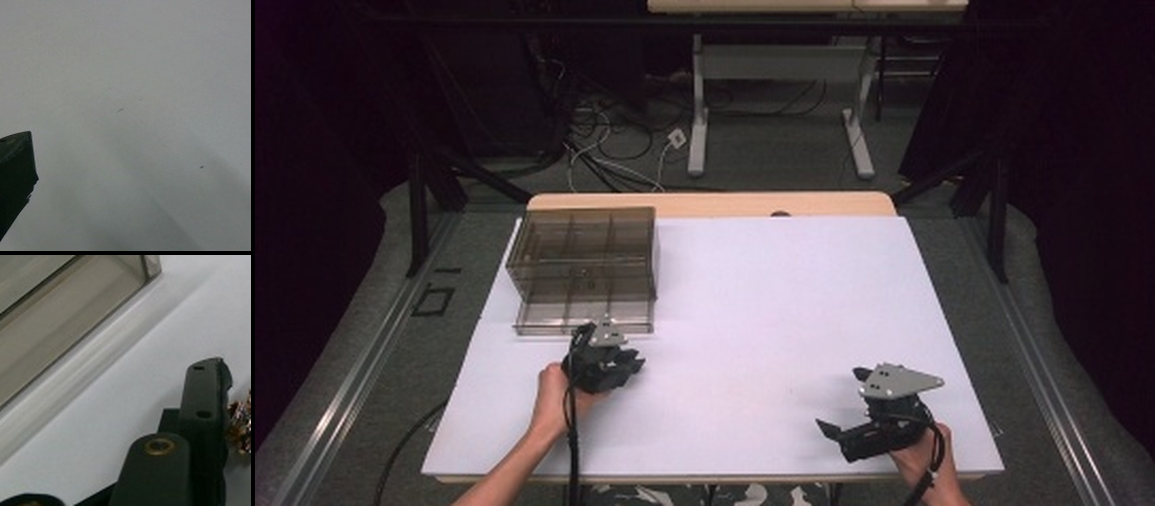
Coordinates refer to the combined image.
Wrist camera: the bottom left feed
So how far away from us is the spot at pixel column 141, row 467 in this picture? 2.6 inches
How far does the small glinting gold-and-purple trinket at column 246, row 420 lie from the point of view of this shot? 3.6 inches
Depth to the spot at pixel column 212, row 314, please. 4.9 inches
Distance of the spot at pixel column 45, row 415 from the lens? 4.8 inches
